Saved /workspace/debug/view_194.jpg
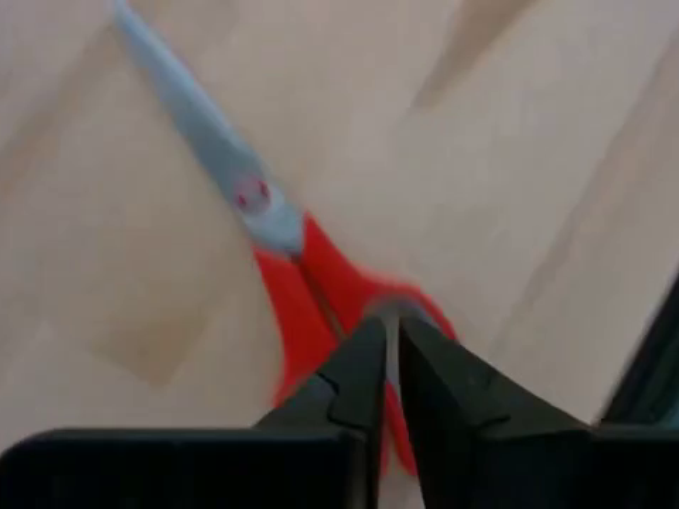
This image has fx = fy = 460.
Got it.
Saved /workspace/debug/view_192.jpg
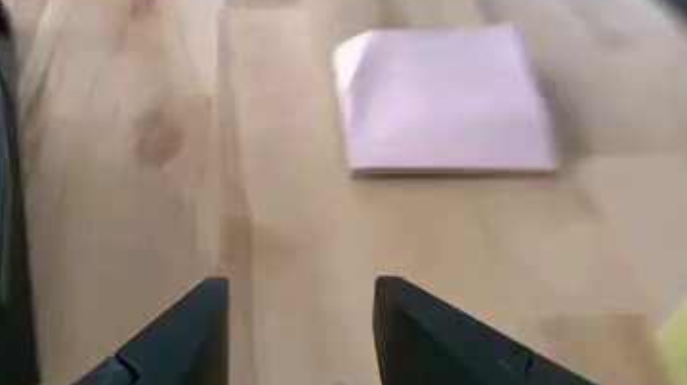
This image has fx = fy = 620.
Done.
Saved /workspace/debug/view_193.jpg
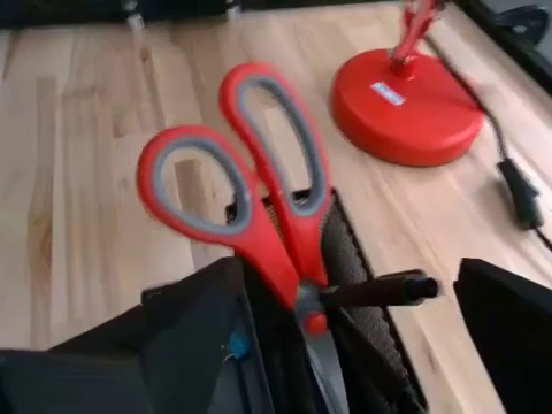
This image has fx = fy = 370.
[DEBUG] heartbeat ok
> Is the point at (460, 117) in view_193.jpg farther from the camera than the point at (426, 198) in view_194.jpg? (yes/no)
yes
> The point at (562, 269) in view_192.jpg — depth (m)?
0.209 m
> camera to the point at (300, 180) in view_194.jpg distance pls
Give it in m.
0.167 m
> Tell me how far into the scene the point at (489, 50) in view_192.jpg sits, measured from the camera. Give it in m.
0.269 m
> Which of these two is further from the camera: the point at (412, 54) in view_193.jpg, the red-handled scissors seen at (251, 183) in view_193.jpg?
the point at (412, 54) in view_193.jpg
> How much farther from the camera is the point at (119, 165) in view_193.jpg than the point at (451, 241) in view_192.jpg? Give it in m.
0.099 m
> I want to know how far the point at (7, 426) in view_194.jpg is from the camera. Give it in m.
0.149 m
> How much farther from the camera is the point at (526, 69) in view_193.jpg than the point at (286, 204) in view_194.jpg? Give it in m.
0.250 m
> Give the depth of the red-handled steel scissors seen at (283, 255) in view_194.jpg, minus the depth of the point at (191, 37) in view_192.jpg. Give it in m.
-0.130 m
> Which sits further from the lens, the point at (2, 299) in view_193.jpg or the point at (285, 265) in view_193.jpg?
the point at (2, 299) in view_193.jpg
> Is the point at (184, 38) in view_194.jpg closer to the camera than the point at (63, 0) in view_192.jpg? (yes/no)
yes
